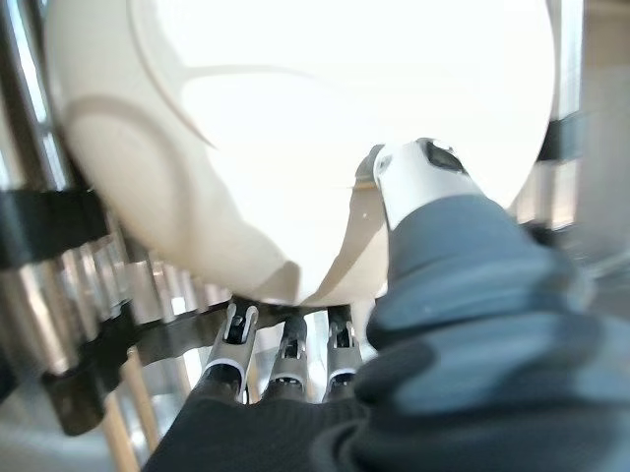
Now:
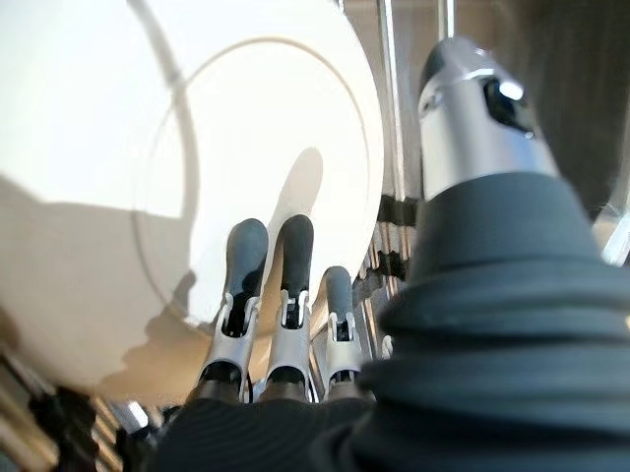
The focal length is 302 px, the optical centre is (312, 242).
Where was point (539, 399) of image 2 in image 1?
on the gripper
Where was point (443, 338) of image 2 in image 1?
on the gripper
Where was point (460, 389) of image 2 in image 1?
on the gripper
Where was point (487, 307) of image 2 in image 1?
on the gripper
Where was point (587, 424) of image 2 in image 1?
on the gripper
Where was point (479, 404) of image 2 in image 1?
on the gripper
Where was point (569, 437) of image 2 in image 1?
on the gripper
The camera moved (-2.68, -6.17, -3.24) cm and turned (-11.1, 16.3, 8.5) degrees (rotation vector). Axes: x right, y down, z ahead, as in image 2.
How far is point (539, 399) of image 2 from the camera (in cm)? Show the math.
In image 1: it moves with the camera, so can't triangulate
Estimated depth ≈ 4.3 cm
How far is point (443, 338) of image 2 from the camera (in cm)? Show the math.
In image 1: it moves with the camera, so can't triangulate
Estimated depth ≈ 5.2 cm
